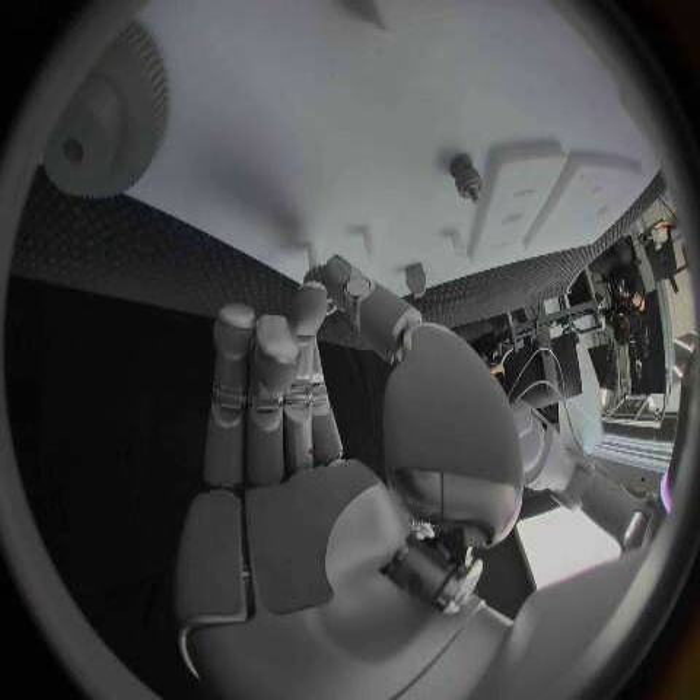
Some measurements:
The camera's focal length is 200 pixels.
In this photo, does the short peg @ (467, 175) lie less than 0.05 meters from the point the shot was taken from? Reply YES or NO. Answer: NO
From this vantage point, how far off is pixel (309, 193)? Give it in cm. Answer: 9.2
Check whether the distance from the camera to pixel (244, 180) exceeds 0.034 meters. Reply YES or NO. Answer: YES
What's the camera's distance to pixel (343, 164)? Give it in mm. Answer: 78
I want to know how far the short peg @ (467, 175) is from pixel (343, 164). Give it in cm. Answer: 6.2
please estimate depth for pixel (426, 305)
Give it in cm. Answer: 33.1
